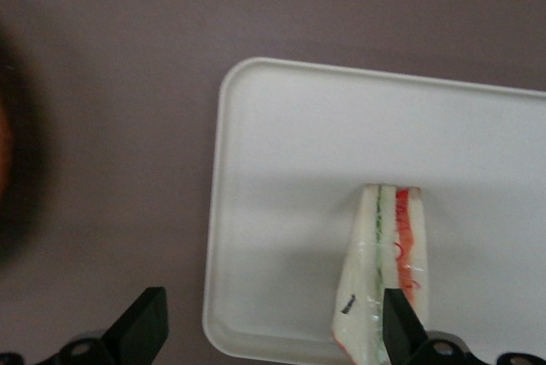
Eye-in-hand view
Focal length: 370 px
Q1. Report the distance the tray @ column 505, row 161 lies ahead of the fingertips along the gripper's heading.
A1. 15.2 cm

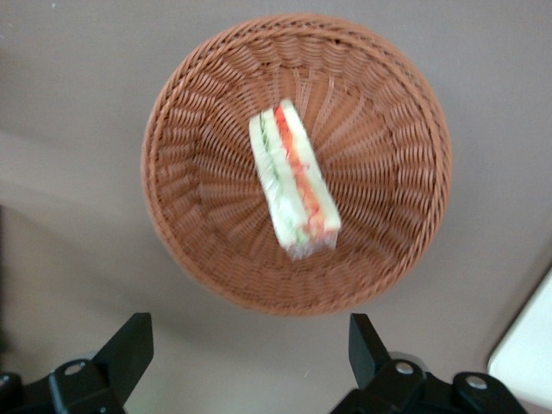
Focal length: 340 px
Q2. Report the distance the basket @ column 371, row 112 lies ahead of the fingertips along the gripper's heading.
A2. 18.9 cm

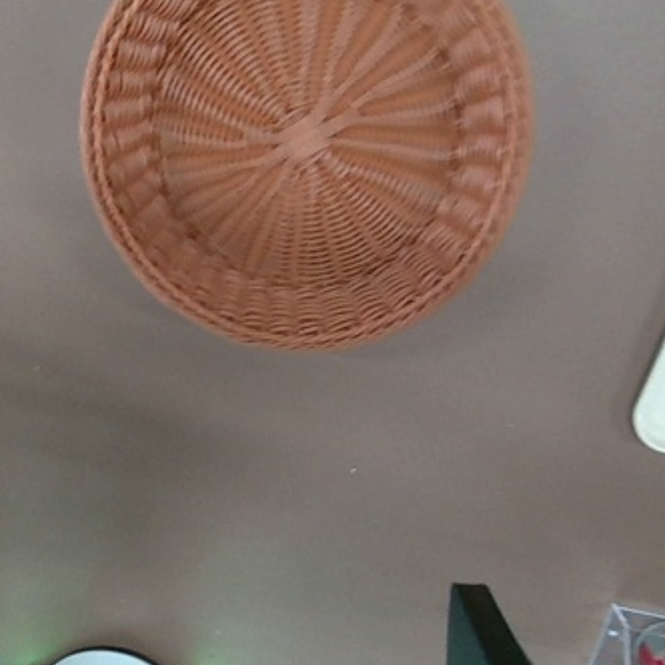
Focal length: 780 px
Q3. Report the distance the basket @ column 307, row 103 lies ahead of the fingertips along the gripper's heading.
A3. 41.0 cm

